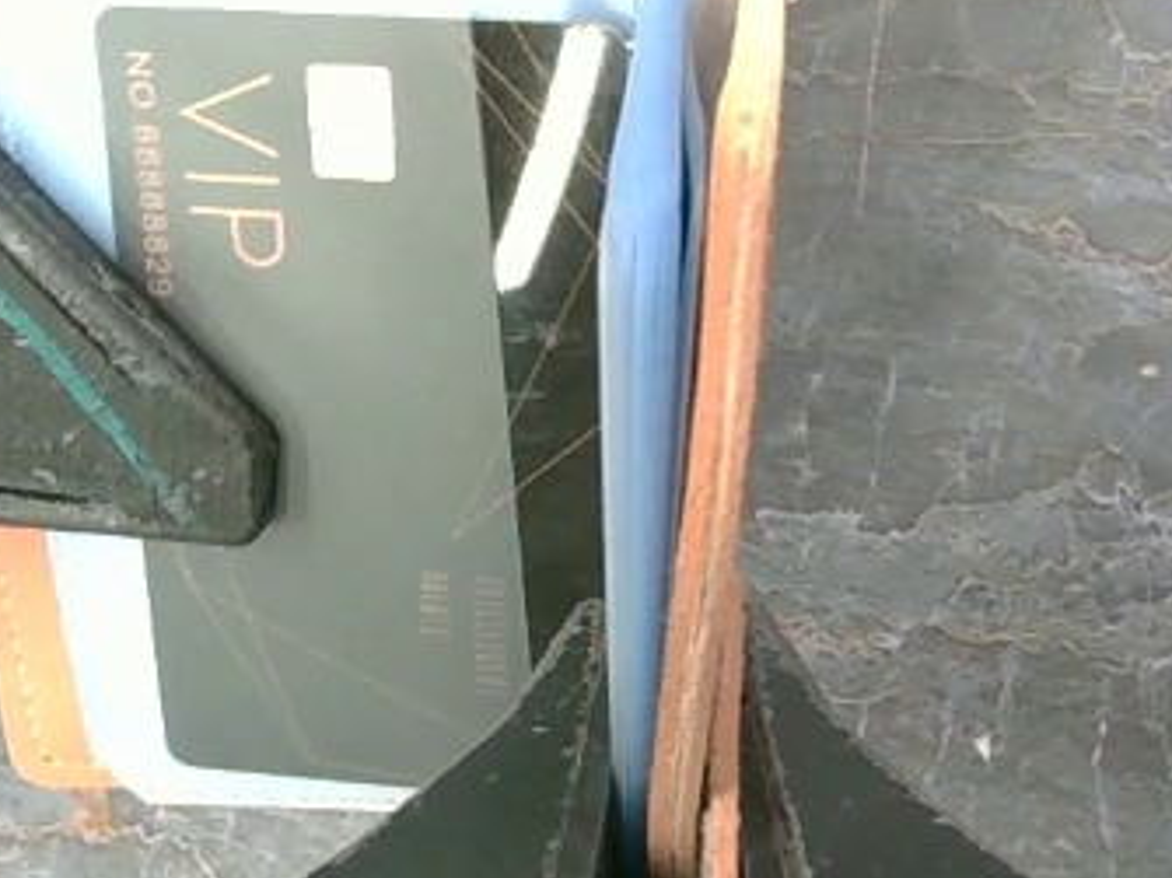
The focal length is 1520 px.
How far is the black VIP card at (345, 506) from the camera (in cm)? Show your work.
Actual size ≈ 8.2 cm
Edge pixels: (335, 779), (363, 17)
Apparent size = √((363 - 335)² + (779 - 17)²) = 763 px
Depth = focal length × actual size / apparent size = 1520 × 8.2 / 763 = 16.3 cm
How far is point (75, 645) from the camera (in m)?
0.170
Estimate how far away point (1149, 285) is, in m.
0.283
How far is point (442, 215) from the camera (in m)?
0.150
